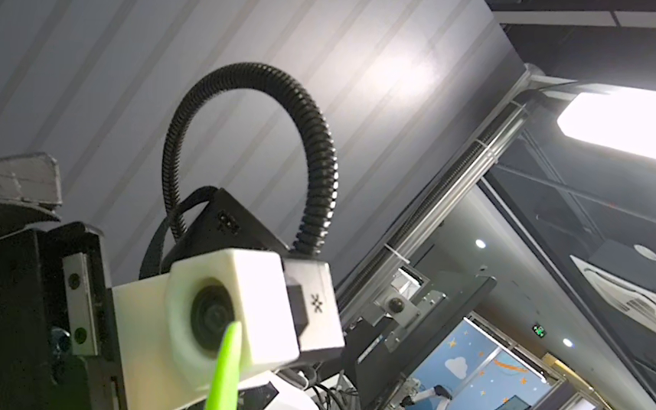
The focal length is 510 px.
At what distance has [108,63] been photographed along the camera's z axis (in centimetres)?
59.5

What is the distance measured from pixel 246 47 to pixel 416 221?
35.5 centimetres

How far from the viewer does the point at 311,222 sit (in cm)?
18.3

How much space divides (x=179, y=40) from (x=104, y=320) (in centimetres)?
51.3

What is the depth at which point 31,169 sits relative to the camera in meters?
0.16

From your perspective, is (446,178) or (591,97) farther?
(446,178)

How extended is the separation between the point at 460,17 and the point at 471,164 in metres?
0.19

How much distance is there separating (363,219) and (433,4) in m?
0.28

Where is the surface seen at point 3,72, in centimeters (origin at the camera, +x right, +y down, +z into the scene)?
(-37.0, -14.8, 54.1)

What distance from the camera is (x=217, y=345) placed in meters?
0.14

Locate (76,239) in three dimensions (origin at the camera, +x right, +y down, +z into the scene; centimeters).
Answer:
(-9.6, 1.2, 18.2)

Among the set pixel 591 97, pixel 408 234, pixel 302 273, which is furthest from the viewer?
pixel 408 234

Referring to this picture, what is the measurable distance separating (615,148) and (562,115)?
8.7 centimetres

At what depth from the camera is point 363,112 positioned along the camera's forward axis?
2.539 feet

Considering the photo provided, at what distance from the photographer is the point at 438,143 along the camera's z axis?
2.770 feet

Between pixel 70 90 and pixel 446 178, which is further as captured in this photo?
pixel 446 178

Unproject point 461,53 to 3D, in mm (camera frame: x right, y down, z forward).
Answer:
(164, -186, 811)

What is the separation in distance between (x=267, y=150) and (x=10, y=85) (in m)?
0.34

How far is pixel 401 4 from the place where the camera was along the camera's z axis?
0.75m

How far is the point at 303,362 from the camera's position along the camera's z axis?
0.494 feet

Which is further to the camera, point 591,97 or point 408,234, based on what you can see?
point 408,234

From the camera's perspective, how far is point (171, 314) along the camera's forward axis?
0.479 feet

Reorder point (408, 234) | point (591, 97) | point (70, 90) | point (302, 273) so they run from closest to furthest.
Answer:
point (302, 273) < point (70, 90) < point (591, 97) < point (408, 234)
